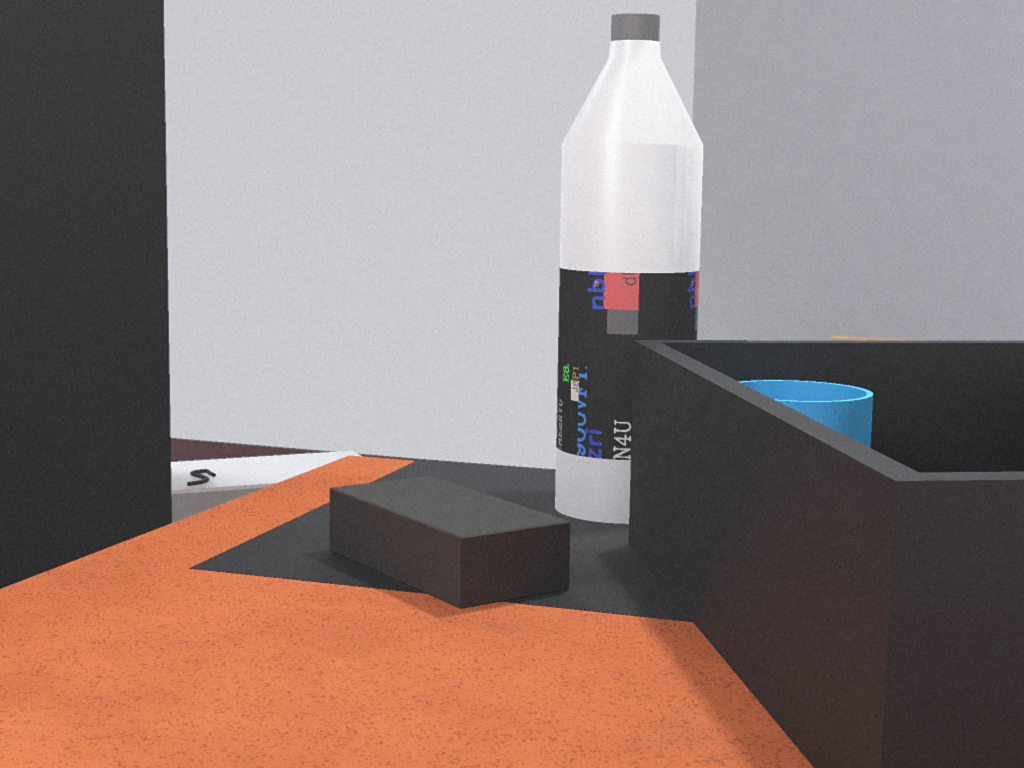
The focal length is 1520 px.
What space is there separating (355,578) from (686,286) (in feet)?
0.925

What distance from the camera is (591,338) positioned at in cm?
92.9

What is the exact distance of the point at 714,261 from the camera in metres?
5.782

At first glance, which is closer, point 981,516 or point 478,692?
point 981,516

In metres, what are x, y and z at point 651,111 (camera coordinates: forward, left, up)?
(0.914, -0.084, 0.164)

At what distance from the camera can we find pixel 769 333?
546.2 cm

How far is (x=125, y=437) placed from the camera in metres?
1.156

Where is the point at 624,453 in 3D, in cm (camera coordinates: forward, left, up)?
(93.1, -6.9, -4.3)

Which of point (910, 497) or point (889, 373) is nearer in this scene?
point (910, 497)

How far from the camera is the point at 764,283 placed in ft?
17.971

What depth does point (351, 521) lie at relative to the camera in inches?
32.88

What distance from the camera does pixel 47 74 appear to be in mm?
1042

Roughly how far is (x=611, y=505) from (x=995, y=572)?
46.2 centimetres

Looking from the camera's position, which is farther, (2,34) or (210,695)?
(2,34)

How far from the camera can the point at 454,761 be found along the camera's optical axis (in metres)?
0.556

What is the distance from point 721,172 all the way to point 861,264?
36.44 inches

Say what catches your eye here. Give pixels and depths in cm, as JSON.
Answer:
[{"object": "box", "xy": [450, 540], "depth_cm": 75.1}]

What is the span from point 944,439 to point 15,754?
1.824ft
